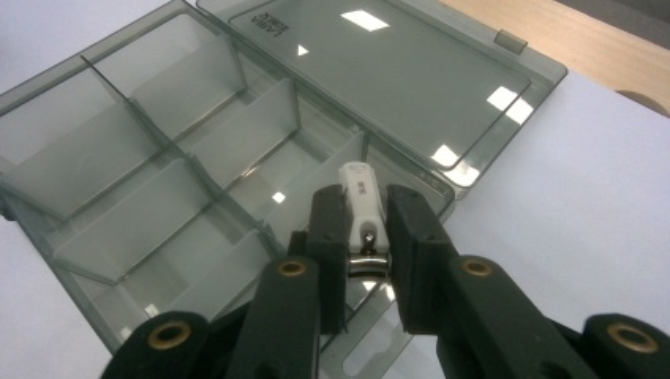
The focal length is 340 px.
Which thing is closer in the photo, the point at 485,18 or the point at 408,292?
the point at 408,292

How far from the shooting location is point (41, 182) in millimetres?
159

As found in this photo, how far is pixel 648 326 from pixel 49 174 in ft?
0.703

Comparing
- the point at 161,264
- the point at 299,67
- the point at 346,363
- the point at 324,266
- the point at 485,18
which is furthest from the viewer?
the point at 485,18

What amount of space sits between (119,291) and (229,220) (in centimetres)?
6.1

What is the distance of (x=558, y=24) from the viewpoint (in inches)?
11.13

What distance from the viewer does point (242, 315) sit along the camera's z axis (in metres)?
0.068

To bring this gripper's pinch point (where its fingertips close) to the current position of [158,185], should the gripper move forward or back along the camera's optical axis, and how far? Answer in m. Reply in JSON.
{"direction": "forward", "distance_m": 0.036}

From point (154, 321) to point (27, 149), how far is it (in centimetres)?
19.0

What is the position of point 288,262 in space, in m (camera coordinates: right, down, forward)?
(-0.010, 0.015, 0.071)

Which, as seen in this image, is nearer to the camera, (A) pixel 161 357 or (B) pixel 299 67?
(A) pixel 161 357

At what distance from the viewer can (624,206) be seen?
0.184m

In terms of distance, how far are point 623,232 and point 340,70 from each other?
18.6 cm

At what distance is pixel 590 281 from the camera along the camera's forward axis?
0.544 feet

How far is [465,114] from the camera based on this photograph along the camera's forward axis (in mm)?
212

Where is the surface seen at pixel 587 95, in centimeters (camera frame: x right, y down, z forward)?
(16.2, -6.0, 21.9)

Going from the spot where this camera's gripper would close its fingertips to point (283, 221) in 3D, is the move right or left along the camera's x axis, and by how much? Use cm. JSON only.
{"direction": "left", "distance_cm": 2.9}

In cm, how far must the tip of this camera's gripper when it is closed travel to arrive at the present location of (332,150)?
9.2

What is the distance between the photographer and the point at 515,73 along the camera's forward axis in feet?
0.746

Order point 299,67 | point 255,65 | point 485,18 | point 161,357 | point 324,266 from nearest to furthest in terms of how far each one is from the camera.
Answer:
1. point 161,357
2. point 324,266
3. point 255,65
4. point 299,67
5. point 485,18

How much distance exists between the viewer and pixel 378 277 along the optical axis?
89mm

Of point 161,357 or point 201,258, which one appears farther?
point 201,258

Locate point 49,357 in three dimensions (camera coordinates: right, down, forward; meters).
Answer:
(-0.126, 0.075, 0.151)

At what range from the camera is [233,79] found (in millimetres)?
208

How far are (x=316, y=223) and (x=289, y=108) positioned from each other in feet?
0.384

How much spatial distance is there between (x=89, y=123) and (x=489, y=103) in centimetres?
22.0

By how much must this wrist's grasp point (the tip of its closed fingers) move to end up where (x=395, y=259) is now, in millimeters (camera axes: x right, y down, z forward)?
(6, 11, -26)
